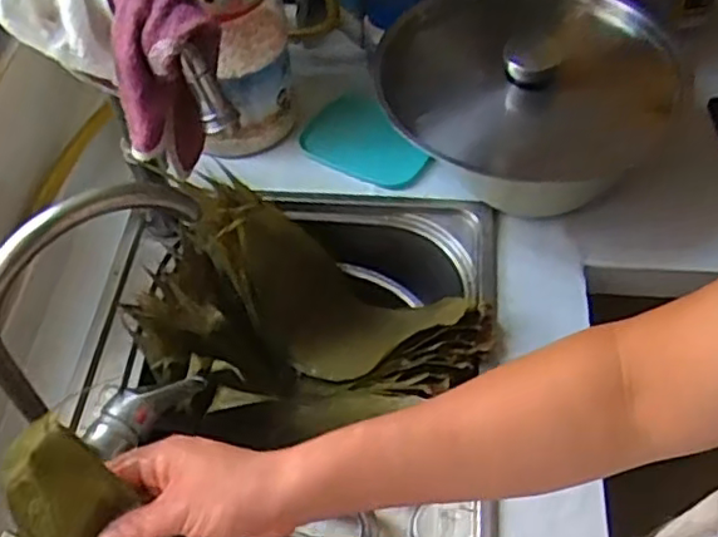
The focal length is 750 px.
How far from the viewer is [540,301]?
734 mm

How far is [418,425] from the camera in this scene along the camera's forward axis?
0.426 metres

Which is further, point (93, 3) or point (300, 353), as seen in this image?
point (300, 353)

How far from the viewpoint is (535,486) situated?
435 millimetres

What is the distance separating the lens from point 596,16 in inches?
32.34

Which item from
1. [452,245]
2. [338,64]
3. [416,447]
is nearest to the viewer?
[416,447]

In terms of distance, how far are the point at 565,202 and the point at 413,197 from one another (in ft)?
0.550

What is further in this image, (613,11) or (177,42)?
(613,11)

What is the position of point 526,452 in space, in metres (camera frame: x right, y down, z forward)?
(0.097, 0.106, 0.424)

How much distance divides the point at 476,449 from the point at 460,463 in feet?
0.042

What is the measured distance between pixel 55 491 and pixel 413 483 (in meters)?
0.200

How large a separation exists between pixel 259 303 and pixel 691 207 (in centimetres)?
46.9

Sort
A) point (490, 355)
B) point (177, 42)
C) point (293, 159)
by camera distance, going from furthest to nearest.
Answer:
point (293, 159), point (490, 355), point (177, 42)

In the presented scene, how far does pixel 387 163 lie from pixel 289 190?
0.365 ft

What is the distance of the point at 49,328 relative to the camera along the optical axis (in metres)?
0.699

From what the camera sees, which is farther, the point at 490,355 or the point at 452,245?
the point at 452,245

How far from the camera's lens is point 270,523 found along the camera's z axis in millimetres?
426

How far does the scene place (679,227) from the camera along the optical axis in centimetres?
79.7

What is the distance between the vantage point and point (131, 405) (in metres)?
0.624

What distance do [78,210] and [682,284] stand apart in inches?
23.68

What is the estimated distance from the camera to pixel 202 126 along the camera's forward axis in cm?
55.4

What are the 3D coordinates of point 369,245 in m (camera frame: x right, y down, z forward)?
(0.012, -0.025, 0.836)

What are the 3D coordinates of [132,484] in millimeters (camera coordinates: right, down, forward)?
(-134, 129, 448)
